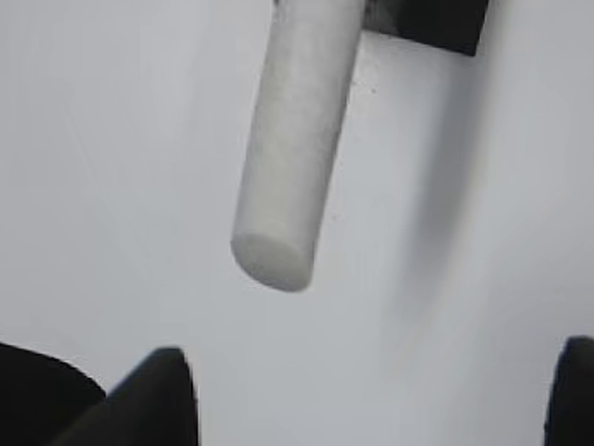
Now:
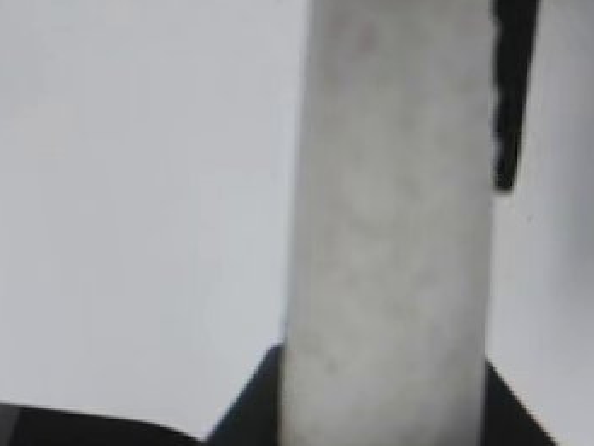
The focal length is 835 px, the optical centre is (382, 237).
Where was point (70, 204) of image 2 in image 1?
[60, 145]
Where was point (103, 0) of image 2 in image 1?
[136, 4]
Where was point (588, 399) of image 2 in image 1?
[409, 364]
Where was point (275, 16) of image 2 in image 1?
[246, 34]
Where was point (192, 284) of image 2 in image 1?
[132, 225]
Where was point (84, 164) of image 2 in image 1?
[82, 116]
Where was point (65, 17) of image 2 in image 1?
[106, 11]
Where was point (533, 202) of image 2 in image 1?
[390, 192]
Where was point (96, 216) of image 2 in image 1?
[76, 158]
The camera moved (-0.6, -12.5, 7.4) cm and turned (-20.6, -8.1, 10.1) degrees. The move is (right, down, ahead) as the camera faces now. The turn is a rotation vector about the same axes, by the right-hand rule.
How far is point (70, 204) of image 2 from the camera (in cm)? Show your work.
In image 1: (60, 145)
Lens distortion: small
With the camera's turn undone = (60, 145) rotated by (20.6, 8.1, -10.1) degrees = (127, -118)
Shift in y = -118 - 204 = -322 px
Pixels from centre = -118 - 237 = -355 px
Depth = (focal length · move down - pixels from centre · move ahead) / shift = (835 · (-12.5) - (-355) · 7.4) / (-322) = (-10437.5 - (-2627)) / (-322) = -7810.5 / (-322) = 24.3 cm
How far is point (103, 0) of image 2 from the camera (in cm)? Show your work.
In image 1: (136, 4)
Lens distortion: small
With the camera's turn undone = (136, 4) rotated by (20.6, 8.1, -10.1) degrees = (159, -307)
Shift in y = -307 - 0 = -307 px
Pixels from centre = -307 - 237 = -544 px
Depth = (focal length · move down - pixels from centre · move ahead) / shift = (835 · (-12.5) - (-544) · 7.4) / (-307) = (-10437.5 - (-4025.6)) / (-307) = -6411.9 / (-307) = 20.9 cm
